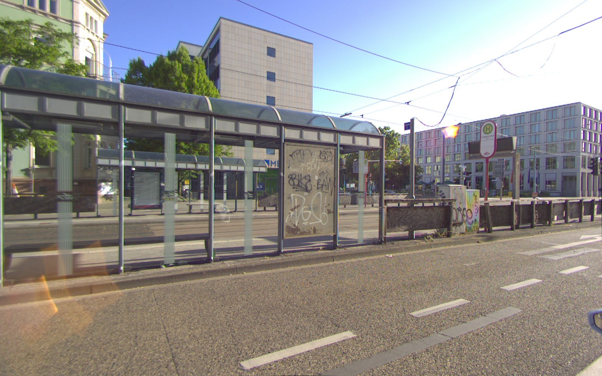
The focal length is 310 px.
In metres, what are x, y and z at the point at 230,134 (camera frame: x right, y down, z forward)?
(-1.69, -1.24, 7.19)

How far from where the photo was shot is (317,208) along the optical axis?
259 inches

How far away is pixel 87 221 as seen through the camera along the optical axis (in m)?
12.1

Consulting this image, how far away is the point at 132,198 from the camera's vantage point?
14.9m

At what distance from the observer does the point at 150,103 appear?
15.9ft

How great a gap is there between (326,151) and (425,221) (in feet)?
12.3

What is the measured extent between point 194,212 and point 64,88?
11.3 m

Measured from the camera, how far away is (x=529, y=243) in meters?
8.19

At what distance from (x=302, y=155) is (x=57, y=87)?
13.3ft

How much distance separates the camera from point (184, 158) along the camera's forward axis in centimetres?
1504

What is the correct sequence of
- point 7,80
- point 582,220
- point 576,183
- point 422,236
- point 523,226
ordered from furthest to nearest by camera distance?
point 576,183, point 582,220, point 523,226, point 422,236, point 7,80

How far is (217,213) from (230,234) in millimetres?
6766

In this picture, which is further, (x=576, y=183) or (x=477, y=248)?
(x=576, y=183)

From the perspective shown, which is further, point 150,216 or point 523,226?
point 150,216

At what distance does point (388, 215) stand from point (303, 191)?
8.62 ft

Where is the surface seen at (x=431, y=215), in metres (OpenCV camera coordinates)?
(3.57, 0.66, 8.56)

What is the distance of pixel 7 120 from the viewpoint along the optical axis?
17.2 ft

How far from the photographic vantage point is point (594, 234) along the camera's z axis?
10026 mm

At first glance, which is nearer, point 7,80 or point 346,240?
point 7,80

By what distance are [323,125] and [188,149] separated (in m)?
23.9

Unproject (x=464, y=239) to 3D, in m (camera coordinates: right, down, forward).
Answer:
(4.45, 1.32, 8.51)

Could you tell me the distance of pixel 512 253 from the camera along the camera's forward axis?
6.92m

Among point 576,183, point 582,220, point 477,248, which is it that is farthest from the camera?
point 576,183
